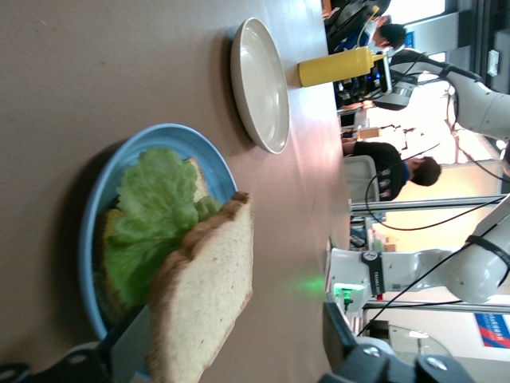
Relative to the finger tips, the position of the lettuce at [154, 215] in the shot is higher.
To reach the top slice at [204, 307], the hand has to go left.
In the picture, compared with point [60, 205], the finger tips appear lower.
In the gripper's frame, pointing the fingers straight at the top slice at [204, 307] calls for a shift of 1 in to the left and 1 in down.
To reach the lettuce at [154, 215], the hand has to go left.
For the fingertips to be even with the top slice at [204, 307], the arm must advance 2 in.
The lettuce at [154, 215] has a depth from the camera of 9 in.
